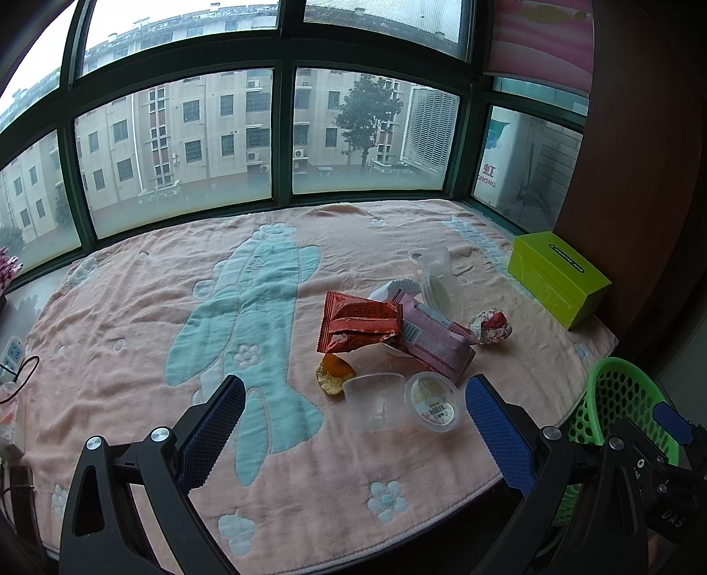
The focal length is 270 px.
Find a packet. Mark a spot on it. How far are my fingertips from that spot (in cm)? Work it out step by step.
Where the fingertips would meet: pixel (352, 372), depth: about 13.1 cm
Packet: pixel (354, 322), depth: about 30.7 cm
Ahead = object depth - fingertip depth = 30.7 - 13.1 = 17.6 cm
Right of the fingertips: about 0.2 cm
Down from the fingertips: about -1.1 cm
Straight-line distance = sqrt(ahead^2 + right^2 + down^2) = sqrt(17.6^2 + 0.2^2 + (-1.1)^2) = 17.6 cm
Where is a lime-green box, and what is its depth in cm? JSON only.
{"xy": [570, 288], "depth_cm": 37.7}
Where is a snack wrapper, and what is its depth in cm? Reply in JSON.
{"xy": [489, 326], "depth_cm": 34.8}
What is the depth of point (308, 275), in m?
0.471
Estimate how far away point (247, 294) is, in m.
0.412
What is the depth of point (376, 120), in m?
0.671
